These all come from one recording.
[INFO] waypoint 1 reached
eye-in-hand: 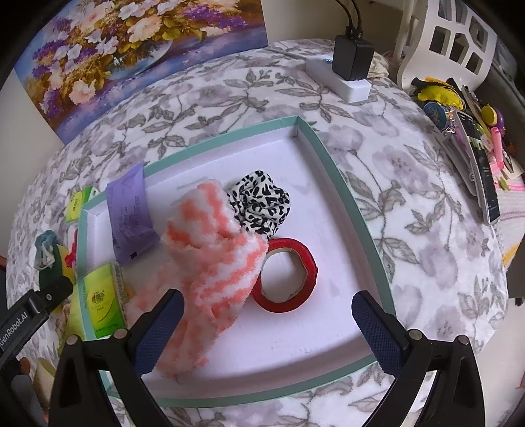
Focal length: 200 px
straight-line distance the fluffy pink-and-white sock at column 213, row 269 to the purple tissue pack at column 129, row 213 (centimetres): 12.4
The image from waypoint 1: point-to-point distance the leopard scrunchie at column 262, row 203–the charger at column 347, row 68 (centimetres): 23.3
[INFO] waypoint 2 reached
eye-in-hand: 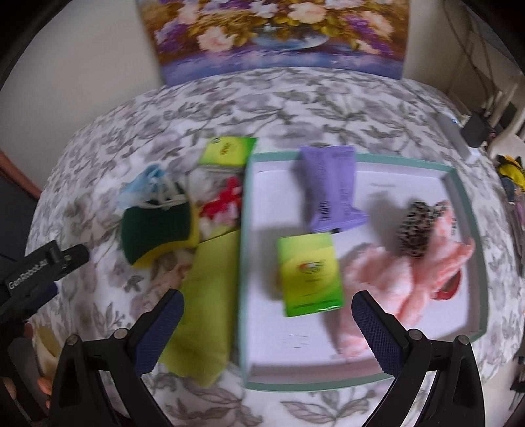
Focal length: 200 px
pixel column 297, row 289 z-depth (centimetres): 14.7
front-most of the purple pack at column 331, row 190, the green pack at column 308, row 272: green pack
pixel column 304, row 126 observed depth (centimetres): 26.3
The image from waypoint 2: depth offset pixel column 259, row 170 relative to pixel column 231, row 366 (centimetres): 6.8
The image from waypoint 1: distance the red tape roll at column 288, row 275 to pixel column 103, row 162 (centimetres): 33.8
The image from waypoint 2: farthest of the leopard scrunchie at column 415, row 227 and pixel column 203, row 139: pixel column 203, row 139
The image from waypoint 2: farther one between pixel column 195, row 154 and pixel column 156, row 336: pixel column 195, row 154
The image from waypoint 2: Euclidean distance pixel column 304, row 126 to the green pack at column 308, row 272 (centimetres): 21.9
